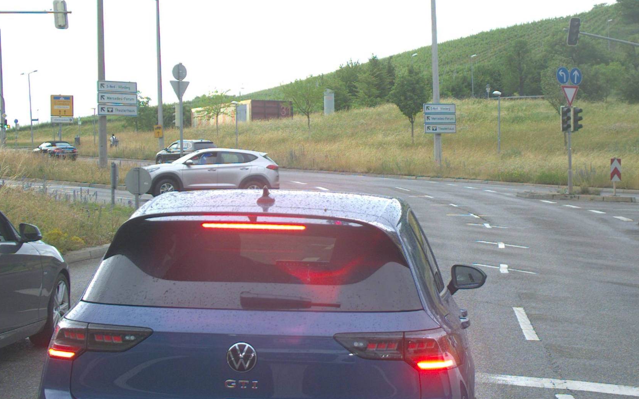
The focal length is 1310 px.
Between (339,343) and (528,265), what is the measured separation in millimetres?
16990

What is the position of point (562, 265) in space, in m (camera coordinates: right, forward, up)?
(3.97, 21.43, -1.07)

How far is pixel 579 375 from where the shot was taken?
10.5m

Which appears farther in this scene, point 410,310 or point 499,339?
point 499,339

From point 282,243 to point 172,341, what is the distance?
1.88ft

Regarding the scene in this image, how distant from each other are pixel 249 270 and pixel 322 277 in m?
0.30

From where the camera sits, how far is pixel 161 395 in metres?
4.78

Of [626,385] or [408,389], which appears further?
[626,385]

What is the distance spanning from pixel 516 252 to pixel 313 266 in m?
19.2

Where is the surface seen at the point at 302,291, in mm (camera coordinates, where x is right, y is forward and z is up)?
(-65, 4917, -344)

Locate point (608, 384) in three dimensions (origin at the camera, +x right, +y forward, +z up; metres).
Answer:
(2.23, 10.13, -1.42)

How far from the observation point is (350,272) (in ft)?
16.1

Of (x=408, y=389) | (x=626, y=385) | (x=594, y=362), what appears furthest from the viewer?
(x=594, y=362)

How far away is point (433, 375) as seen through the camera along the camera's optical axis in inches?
190

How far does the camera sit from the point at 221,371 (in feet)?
15.4

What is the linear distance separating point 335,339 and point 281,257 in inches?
18.6

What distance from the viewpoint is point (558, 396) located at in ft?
30.7

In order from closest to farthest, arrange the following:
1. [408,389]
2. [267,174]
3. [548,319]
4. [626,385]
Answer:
[408,389], [626,385], [548,319], [267,174]

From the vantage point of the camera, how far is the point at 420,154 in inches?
2925

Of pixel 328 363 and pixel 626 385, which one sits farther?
pixel 626 385

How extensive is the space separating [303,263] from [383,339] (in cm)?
43

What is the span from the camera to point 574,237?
27.3 m

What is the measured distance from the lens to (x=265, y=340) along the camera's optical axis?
15.4 feet
